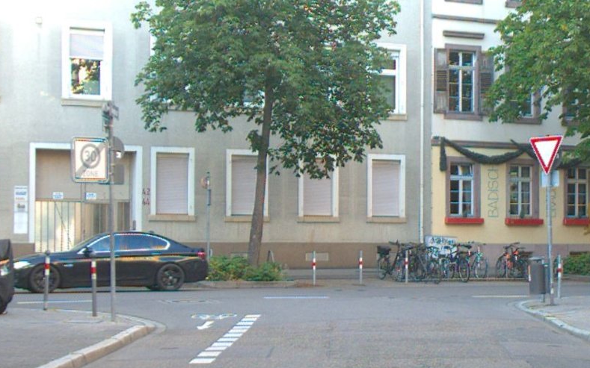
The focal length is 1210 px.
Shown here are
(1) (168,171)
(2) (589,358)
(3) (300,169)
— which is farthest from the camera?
(1) (168,171)

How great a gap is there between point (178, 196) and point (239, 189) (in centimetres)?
212

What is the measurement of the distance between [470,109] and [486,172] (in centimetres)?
229

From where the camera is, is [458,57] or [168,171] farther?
[458,57]

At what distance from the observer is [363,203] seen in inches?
1646

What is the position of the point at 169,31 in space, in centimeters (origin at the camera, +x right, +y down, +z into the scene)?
(-364, -425, 3583)

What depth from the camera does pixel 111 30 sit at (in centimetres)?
3923

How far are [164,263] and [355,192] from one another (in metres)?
13.2

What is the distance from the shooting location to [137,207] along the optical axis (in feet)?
130

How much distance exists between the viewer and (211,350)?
15405mm

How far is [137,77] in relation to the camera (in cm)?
3939

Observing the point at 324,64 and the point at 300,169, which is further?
the point at 300,169

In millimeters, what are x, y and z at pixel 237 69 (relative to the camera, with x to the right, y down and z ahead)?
(-1459, -2814, 31405)

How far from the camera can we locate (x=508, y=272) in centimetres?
3841

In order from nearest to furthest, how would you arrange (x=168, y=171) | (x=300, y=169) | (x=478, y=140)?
(x=300, y=169)
(x=168, y=171)
(x=478, y=140)

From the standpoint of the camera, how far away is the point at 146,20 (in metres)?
31.8

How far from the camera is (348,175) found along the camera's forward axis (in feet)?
137

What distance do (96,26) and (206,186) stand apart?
826 cm

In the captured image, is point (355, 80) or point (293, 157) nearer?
point (355, 80)

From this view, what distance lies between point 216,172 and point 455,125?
8.99 m

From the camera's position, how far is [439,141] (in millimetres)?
42813

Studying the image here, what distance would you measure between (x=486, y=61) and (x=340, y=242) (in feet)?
27.7

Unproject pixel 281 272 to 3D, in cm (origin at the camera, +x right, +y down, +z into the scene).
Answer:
(-38, 239, 3439)
